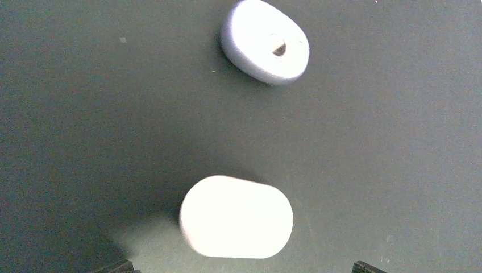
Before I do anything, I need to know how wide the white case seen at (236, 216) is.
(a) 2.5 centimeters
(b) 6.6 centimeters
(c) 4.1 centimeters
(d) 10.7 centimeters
c
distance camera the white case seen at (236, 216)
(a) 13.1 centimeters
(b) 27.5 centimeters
a
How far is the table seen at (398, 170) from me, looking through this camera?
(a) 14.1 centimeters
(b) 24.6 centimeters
b
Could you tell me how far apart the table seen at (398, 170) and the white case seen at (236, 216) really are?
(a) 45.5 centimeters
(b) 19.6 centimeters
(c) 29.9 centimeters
b
